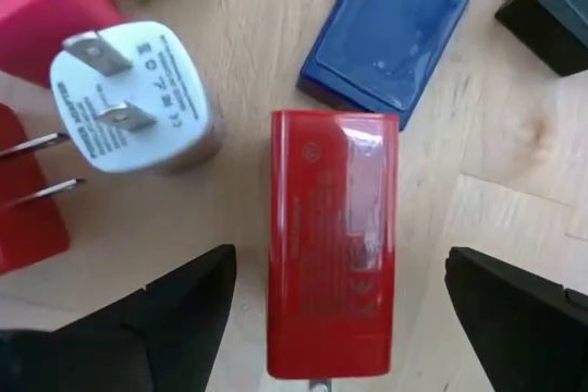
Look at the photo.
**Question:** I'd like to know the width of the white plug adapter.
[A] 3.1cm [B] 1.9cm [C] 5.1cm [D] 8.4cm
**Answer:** A

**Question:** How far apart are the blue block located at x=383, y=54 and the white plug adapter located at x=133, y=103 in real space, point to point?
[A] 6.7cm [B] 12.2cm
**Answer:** A

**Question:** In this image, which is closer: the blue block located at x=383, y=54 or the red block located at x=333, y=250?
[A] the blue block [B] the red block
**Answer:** B

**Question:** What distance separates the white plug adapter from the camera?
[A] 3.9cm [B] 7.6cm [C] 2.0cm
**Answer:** B

